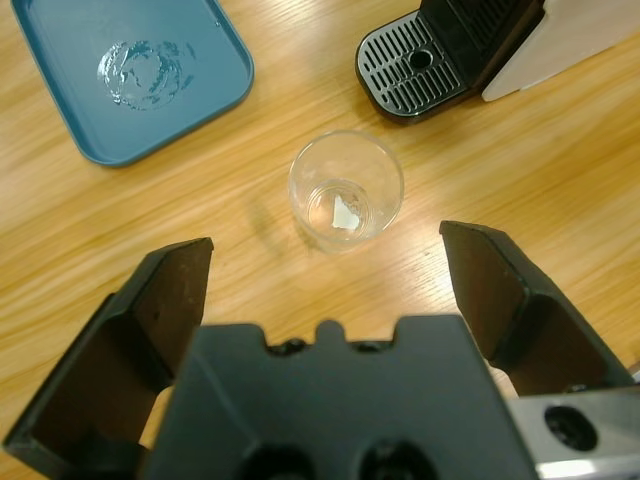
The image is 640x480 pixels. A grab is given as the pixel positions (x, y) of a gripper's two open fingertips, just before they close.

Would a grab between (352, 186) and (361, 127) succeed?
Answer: Yes

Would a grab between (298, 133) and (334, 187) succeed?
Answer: Yes

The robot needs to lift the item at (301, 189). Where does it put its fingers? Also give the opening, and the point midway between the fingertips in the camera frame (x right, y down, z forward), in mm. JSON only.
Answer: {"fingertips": [[362, 202], [363, 121]], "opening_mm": 64, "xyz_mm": [28, -75, 228]}

